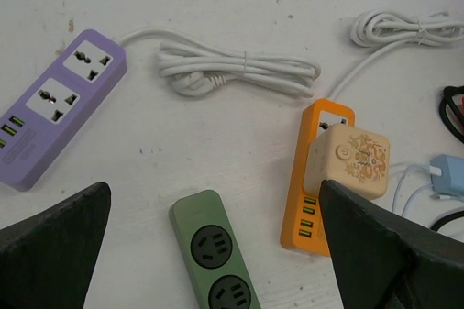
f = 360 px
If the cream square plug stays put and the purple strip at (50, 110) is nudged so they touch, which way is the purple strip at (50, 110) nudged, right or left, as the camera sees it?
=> right
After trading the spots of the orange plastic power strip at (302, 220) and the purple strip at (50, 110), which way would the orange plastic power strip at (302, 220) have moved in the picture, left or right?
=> left
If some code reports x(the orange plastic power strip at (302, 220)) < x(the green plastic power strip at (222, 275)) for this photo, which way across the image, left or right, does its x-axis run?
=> left
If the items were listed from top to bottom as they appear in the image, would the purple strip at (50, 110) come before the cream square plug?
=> yes
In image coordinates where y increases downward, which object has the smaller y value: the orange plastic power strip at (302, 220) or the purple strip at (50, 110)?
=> the purple strip
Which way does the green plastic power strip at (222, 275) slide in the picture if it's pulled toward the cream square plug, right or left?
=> right
